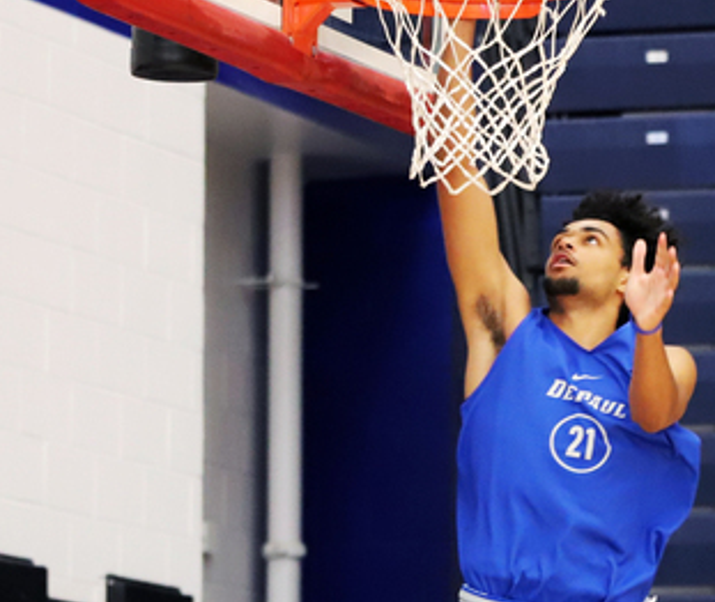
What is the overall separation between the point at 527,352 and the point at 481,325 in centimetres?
25

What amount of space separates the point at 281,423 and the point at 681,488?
8.03 meters

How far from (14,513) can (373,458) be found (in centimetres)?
433

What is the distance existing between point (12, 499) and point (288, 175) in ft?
14.1

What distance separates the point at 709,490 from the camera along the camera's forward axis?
1838cm

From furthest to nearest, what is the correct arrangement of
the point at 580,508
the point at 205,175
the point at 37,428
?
the point at 205,175 → the point at 37,428 → the point at 580,508

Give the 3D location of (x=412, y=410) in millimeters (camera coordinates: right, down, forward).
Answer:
(214, 423, 18558)

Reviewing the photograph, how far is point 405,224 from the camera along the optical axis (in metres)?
18.7

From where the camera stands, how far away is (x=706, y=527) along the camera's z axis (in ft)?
60.1

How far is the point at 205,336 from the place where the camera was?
18.8 meters

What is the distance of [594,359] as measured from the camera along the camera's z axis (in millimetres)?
10546

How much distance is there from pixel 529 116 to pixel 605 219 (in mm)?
639

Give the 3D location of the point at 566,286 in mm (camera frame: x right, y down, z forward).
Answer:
(467, -33, 10676)

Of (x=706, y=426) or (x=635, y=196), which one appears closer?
(x=635, y=196)

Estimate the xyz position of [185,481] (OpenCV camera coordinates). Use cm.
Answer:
(-58, 61, 1613)

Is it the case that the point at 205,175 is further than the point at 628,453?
Yes

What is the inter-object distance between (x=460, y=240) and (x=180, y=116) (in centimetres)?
553

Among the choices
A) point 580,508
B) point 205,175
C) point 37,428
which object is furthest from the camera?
point 205,175

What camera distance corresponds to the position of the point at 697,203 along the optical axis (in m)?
18.9

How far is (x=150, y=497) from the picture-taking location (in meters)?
15.8

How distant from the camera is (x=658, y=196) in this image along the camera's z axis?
19.1 meters

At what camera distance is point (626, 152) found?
19111mm
